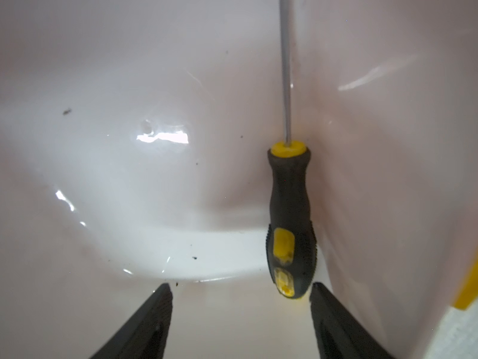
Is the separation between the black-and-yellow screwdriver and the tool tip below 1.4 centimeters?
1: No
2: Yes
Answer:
1
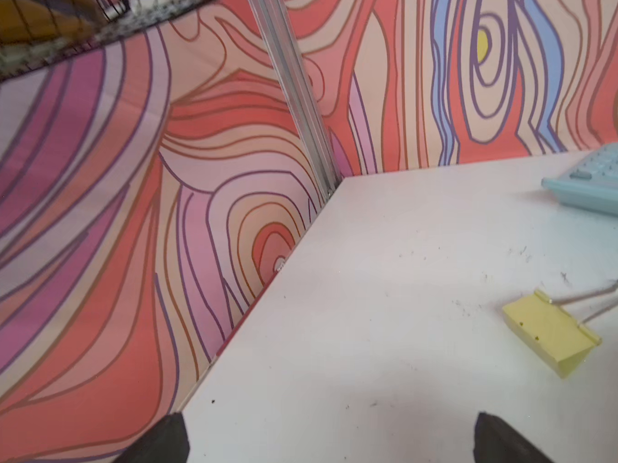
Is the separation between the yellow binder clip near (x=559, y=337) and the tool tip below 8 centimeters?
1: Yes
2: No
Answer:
2
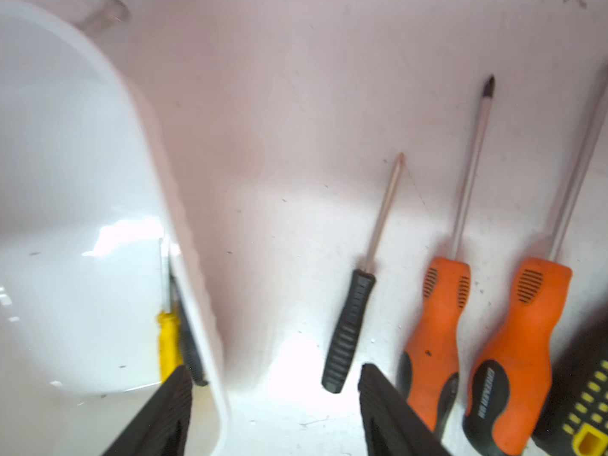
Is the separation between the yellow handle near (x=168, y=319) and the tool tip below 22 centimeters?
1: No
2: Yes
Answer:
2
